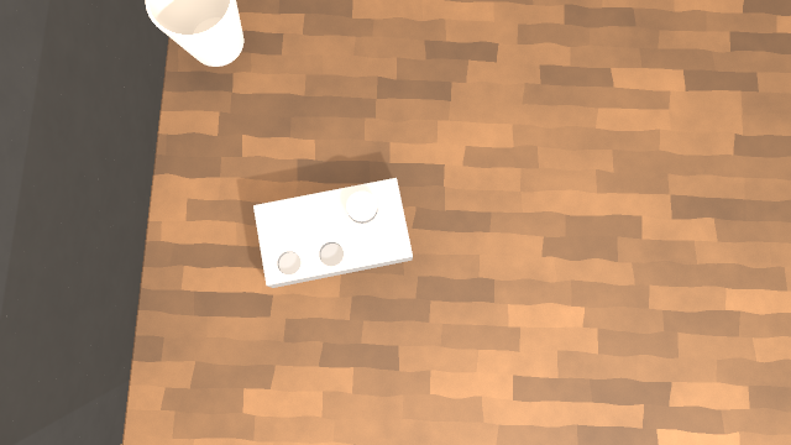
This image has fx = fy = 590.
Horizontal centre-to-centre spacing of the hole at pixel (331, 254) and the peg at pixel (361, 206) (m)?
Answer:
0.049
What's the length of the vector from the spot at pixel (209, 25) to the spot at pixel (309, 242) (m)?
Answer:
0.245
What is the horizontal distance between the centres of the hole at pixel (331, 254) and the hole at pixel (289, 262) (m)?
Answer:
0.037
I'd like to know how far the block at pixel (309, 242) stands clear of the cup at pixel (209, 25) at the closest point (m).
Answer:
0.146
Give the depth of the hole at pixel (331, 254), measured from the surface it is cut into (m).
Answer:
0.009
